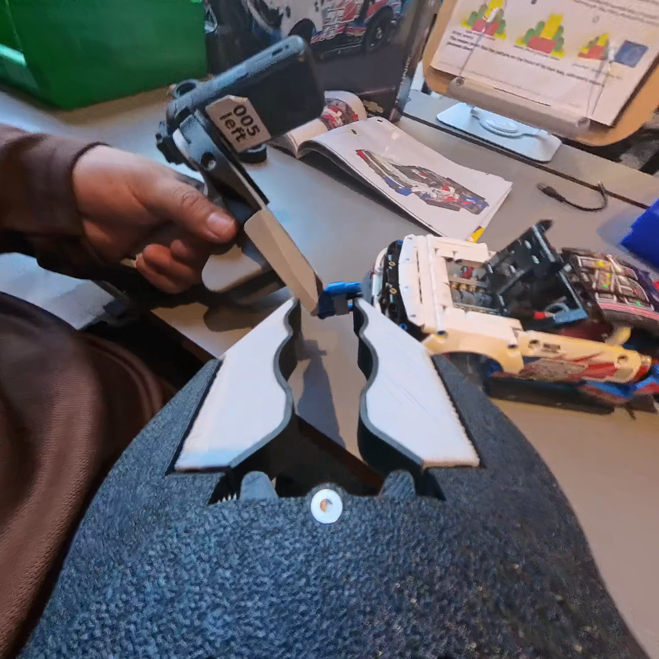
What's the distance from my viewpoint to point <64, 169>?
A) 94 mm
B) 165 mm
B) 165 mm
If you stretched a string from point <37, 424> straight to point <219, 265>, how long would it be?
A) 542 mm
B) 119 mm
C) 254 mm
B) 119 mm
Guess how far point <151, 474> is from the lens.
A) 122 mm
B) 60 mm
B) 60 mm
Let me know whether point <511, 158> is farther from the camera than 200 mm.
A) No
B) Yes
B) Yes
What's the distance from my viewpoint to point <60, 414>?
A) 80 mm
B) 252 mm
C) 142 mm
C) 142 mm
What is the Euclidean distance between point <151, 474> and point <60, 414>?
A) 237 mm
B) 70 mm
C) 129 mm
C) 129 mm
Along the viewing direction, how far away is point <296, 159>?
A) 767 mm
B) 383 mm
B) 383 mm
